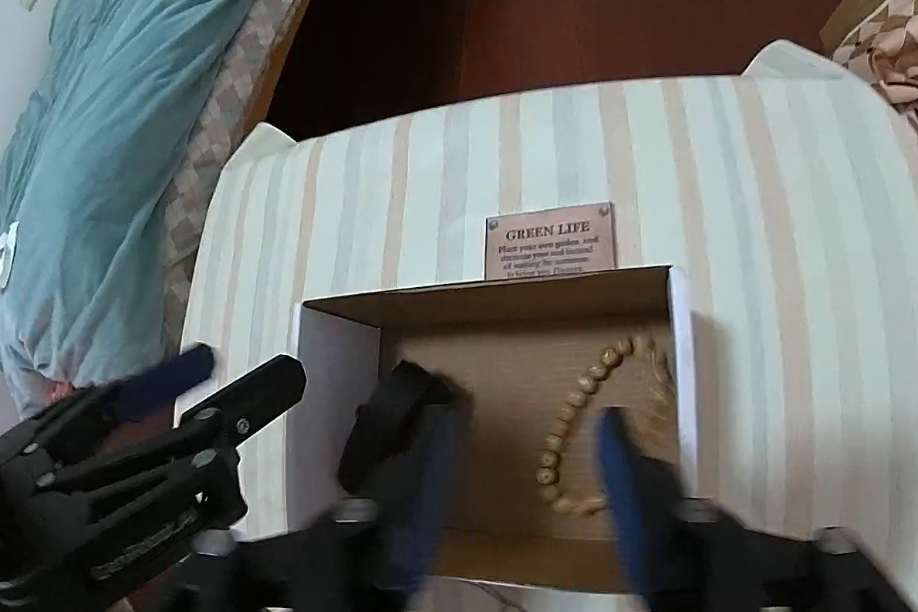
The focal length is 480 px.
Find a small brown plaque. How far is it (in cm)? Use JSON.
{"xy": [551, 241], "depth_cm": 26.2}
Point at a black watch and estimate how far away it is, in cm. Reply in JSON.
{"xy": [393, 419], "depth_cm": 21.3}
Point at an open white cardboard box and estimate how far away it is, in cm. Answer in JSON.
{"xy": [335, 377], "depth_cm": 23.7}
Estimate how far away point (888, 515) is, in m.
0.17
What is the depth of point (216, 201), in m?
0.39
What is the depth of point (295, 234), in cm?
33.2
